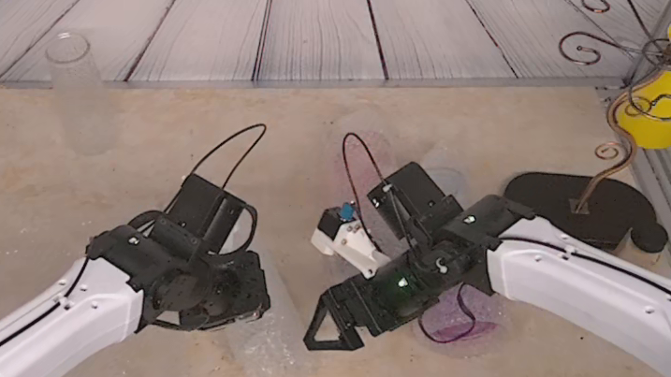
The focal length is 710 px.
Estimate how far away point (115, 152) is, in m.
1.152
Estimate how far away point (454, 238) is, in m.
0.628
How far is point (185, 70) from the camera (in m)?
1.257
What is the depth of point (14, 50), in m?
1.221
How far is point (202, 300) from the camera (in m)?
0.691
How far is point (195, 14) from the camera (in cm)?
116.8
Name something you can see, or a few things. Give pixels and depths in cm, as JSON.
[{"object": "clear glass vase", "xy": [84, 103], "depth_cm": 118.8}, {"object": "yellow plastic wine glass", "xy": [655, 116], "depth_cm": 74.7}, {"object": "black wire glass stand", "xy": [660, 75], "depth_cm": 84.3}]
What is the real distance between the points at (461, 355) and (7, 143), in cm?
77.7
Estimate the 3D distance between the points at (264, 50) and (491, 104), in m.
0.401
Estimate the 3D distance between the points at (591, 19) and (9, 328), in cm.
105.0
